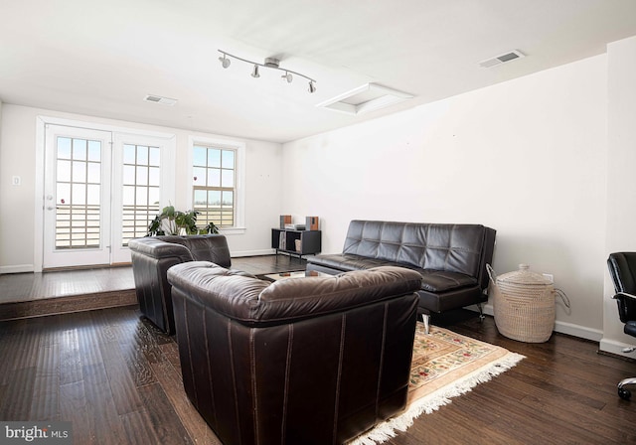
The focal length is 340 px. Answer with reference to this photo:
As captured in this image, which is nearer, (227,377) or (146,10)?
(227,377)

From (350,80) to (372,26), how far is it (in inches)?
44.2

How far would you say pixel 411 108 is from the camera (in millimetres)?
4594

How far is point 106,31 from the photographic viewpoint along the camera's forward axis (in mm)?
2695

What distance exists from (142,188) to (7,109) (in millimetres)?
1970

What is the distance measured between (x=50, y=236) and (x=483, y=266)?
5877 mm

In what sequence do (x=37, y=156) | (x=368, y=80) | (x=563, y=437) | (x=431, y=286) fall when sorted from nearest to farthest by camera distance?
(x=563, y=437) < (x=431, y=286) < (x=368, y=80) < (x=37, y=156)

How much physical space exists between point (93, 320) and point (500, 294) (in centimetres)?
389

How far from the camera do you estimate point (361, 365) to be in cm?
152

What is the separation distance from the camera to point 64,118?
5.12m

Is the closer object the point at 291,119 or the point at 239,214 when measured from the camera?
the point at 291,119

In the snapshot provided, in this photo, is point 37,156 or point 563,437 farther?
point 37,156

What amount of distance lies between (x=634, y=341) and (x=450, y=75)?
109 inches

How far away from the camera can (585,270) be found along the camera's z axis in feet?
10.0

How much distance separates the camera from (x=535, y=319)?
2916 millimetres

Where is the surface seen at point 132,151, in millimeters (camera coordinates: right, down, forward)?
(-3086, -1183, 5730)

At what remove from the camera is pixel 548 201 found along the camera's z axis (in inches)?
129

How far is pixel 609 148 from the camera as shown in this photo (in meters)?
2.78

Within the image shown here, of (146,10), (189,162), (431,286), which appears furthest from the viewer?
(189,162)

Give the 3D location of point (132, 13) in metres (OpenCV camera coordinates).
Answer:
(-1.32, -1.49, 2.45)

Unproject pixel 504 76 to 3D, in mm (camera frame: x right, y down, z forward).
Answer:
(1883, -1471, 3479)

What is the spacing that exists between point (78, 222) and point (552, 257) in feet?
20.6

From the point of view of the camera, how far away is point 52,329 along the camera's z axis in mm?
3125
